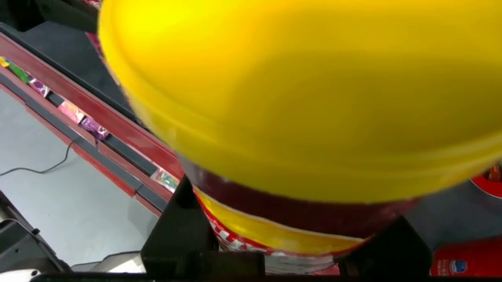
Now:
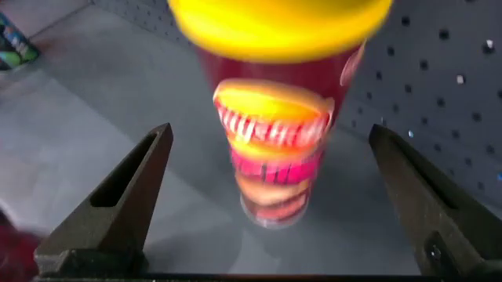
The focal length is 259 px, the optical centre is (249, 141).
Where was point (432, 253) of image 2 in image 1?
on the gripper
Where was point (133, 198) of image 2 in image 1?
on the gripper
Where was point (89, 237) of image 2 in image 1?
on the gripper
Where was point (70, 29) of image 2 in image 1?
out of view
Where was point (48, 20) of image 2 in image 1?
out of view
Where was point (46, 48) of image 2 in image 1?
out of view
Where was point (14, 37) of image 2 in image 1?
out of view
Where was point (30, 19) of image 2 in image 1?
out of view
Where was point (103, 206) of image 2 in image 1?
on the gripper
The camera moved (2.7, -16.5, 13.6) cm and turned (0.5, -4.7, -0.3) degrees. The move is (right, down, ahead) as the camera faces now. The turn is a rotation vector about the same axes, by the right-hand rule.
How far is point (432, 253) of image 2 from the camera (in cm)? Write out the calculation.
Match in image 1: it moves with the camera, so can't triangulate
Depth by eye ≈ 8.0 cm
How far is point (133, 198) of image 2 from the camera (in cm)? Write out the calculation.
Match in image 1: it moves with the camera, so can't triangulate
Depth by eye ≈ 8.2 cm
